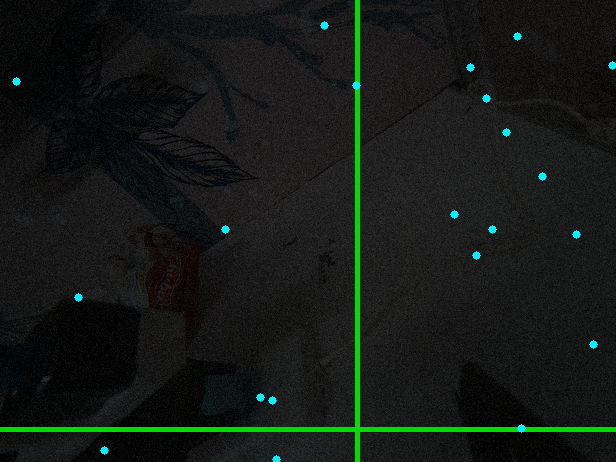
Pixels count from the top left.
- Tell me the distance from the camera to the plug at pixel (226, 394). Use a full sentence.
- The plug at pixel (226, 394) lies at roughly 7.7 inches from the camera.
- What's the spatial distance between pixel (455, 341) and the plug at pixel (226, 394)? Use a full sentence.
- Measured in 3D, the distance from pixel (455, 341) to the plug at pixel (226, 394) is 6.8 inches.
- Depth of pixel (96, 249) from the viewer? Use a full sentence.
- The z-distance from the camera to pixel (96, 249) is 24.4 inches.
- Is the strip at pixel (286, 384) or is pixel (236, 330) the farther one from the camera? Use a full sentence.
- In this photo, of the strip at pixel (286, 384) and pixel (236, 330), the more distant one is pixel (236, 330).
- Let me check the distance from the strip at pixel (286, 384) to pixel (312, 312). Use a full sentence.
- Measured in 3D, the distance from the strip at pixel (286, 384) to pixel (312, 312) is 3.2 inches.
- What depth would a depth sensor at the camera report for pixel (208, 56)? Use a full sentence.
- Along the camera's viewing axis, pixel (208, 56) is 16.9 inches out.
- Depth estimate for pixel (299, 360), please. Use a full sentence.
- Pixel (299, 360) has a depth from the camera of 8.8 inches.
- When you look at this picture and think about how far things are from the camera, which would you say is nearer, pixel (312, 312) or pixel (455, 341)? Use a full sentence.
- Between pixel (312, 312) and pixel (455, 341), the one closer to the camera is pixel (455, 341).
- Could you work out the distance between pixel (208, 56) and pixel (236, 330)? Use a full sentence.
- The distance separating pixel (208, 56) and pixel (236, 330) is roughly 15.7 inches.
